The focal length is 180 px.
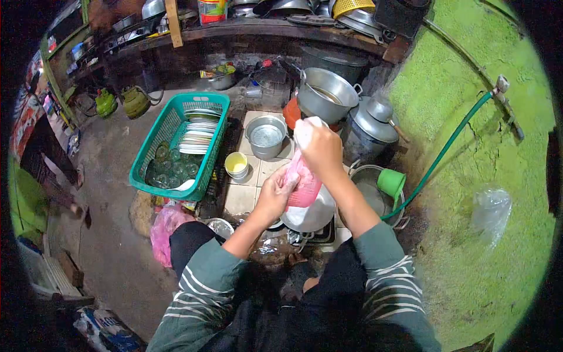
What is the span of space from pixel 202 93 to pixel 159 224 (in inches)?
29.65

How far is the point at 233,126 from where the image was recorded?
1.107m

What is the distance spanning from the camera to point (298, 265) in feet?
2.378

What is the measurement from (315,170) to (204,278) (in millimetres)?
309

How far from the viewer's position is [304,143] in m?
0.339

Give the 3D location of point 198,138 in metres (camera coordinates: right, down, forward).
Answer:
(-0.450, -0.174, 0.846)

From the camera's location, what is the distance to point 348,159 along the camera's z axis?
104.3cm

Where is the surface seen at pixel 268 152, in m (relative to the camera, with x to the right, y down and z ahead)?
(-0.103, -0.117, 1.069)

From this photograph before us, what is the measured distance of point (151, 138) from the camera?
29.97 inches

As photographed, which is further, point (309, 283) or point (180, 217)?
point (180, 217)

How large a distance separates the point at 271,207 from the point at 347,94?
78.0 centimetres

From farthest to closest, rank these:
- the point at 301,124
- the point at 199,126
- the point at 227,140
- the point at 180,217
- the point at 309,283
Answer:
the point at 227,140
the point at 199,126
the point at 180,217
the point at 309,283
the point at 301,124

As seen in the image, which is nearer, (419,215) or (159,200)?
(419,215)

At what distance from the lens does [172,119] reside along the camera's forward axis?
35.73 inches

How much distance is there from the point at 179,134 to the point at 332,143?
1.031 meters

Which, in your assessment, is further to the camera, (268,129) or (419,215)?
(268,129)

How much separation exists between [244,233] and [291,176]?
0.147m

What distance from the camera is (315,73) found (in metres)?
0.838

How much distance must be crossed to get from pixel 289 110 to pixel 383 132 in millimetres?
546

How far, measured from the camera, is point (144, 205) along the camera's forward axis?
76.7 centimetres

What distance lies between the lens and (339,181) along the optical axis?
328mm

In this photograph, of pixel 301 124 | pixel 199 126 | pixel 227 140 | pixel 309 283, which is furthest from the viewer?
pixel 227 140

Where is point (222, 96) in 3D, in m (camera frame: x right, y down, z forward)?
(-0.346, -0.411, 0.889)
